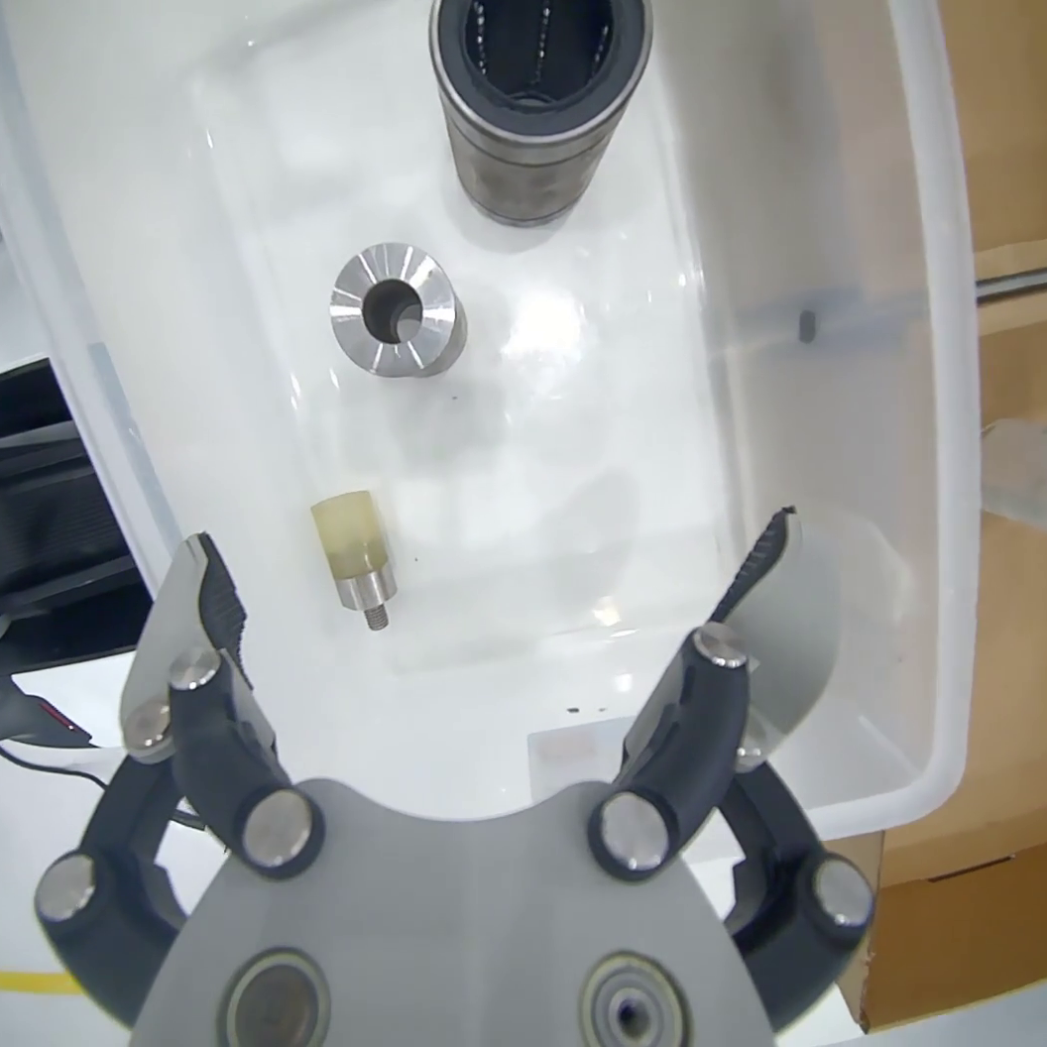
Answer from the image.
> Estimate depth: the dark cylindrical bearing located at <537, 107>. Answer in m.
0.109 m
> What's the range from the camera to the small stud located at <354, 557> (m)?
0.203 m
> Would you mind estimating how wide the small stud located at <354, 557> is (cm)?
2.6 cm
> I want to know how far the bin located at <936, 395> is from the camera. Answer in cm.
9.4 cm
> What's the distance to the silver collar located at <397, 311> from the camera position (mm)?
151 mm
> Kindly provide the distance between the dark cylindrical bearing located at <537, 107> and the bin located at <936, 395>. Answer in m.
0.111 m
